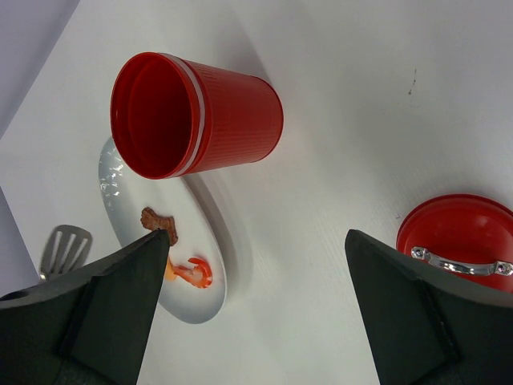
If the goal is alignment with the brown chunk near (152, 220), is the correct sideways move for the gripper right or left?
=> left
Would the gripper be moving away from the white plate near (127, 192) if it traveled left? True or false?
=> False
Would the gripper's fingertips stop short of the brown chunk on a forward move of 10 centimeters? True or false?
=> True
